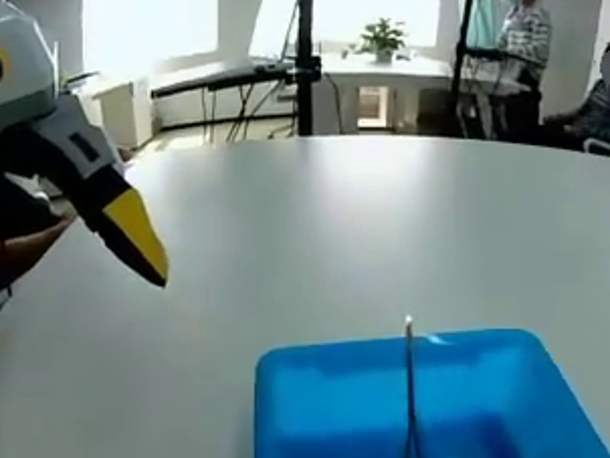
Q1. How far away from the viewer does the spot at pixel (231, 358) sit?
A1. 24.2 centimetres.

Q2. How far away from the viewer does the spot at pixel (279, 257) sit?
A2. 34.7 centimetres.

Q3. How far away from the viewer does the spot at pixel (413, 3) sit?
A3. 363.4 centimetres.

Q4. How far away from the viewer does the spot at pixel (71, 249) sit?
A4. 40.7 centimetres.

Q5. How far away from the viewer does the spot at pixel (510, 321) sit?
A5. 25.0 centimetres.

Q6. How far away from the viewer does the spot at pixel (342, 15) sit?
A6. 371.9 centimetres.

